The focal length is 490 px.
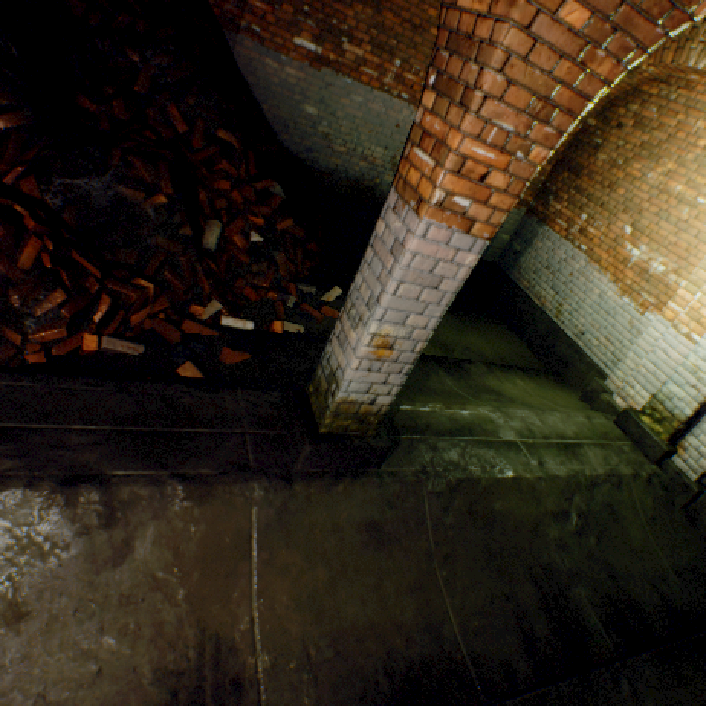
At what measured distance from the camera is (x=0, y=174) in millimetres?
3990

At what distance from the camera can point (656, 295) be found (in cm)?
580

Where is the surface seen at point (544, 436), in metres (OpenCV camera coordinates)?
(1.89, 0.80, 4.72)

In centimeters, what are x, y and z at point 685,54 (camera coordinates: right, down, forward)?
(405, -363, 535)

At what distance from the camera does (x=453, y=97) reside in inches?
86.9

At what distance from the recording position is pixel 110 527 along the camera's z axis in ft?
8.80

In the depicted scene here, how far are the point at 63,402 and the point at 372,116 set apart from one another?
5722mm

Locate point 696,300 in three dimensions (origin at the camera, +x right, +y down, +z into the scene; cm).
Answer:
(372, -57, 497)

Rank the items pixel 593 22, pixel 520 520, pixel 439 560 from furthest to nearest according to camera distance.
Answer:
1. pixel 520 520
2. pixel 439 560
3. pixel 593 22

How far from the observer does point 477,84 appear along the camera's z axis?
2.03 m

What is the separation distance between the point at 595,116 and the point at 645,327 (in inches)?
132

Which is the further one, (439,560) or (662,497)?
(662,497)

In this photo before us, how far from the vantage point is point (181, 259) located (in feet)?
15.1

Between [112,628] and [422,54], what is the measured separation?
704cm

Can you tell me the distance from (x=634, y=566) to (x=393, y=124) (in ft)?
20.6

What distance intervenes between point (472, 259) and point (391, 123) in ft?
17.2

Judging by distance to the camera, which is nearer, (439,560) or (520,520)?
(439,560)

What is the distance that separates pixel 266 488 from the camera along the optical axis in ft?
10.2

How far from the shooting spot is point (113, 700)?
2.35 metres

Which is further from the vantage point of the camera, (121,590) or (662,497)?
(662,497)

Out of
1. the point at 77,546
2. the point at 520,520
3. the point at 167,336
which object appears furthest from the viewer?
the point at 167,336

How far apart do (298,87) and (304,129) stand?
21.7 inches

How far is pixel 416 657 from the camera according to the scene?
2969mm
